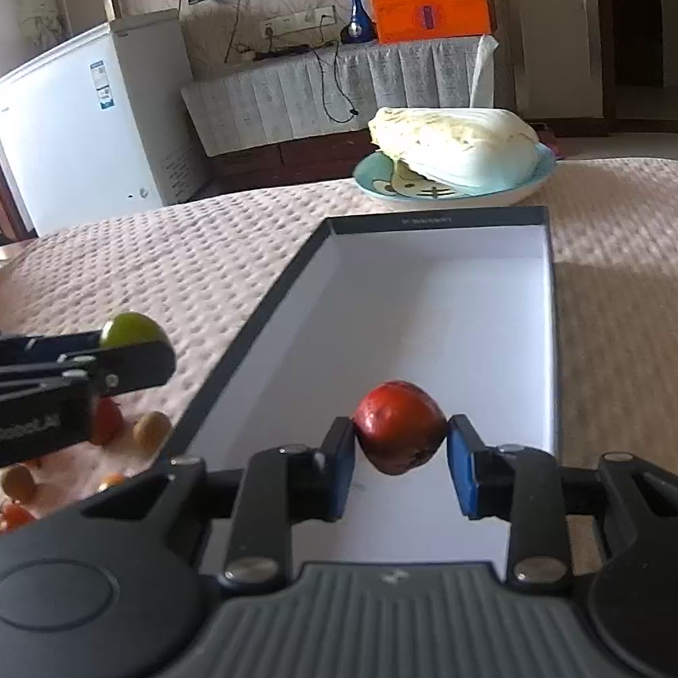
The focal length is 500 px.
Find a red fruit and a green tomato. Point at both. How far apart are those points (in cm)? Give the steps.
Red fruit: pixel (400, 435), depth: about 13.7 cm
Green tomato: pixel (127, 329), depth: about 19.3 cm
Difference across the image: about 12.2 cm
Depth difference = 19.3 - 13.7 = 5.6 cm
Total distance = sqrt(difference across the image^2 + depth difference^2) = sqrt(12.2^2 + 5.6^2) = 13.4 cm
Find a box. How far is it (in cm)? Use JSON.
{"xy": [429, 297], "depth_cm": 34.6}
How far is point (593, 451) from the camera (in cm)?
22.2
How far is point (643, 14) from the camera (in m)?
2.56
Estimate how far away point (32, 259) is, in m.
0.58
